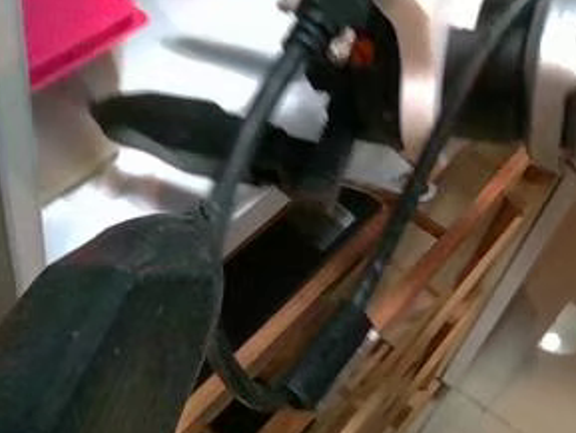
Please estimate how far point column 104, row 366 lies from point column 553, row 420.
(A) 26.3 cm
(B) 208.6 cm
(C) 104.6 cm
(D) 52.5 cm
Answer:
(C) 104.6 cm
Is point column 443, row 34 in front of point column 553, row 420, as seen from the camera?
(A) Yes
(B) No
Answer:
(A) Yes
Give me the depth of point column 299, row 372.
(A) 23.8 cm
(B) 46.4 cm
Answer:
(A) 23.8 cm
